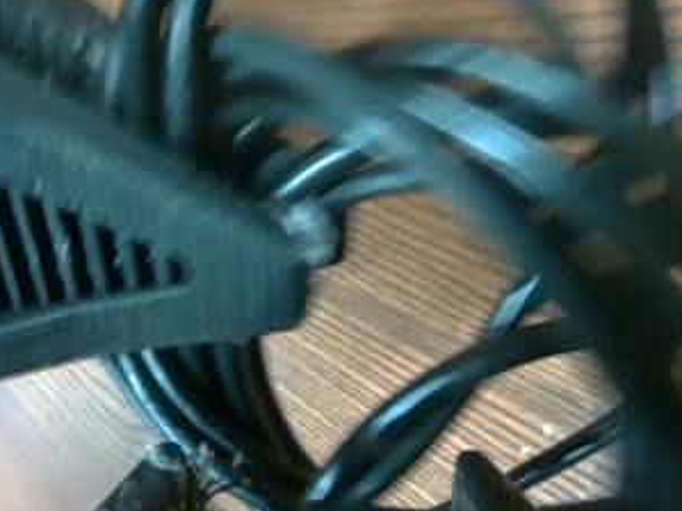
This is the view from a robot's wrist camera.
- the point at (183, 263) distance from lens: 95 millimetres.
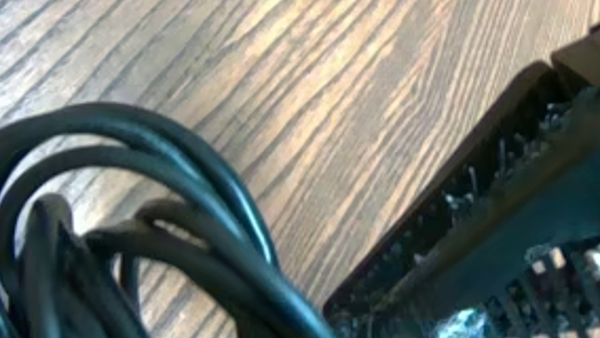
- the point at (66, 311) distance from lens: 137 millimetres.
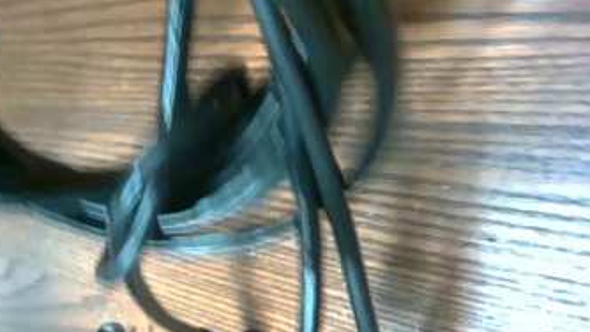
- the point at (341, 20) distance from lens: 109 millimetres.
